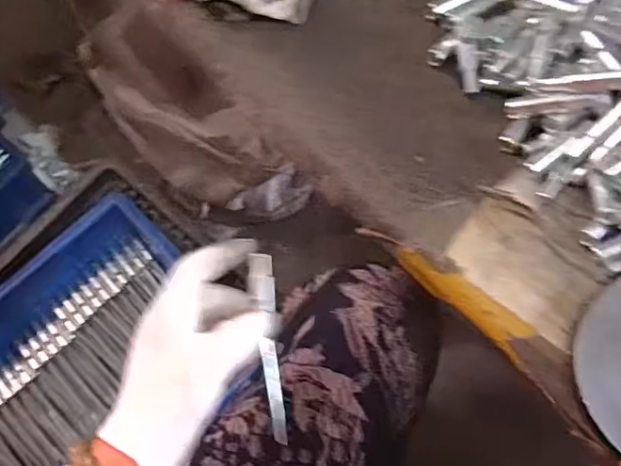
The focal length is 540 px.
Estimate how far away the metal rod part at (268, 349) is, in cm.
37.4
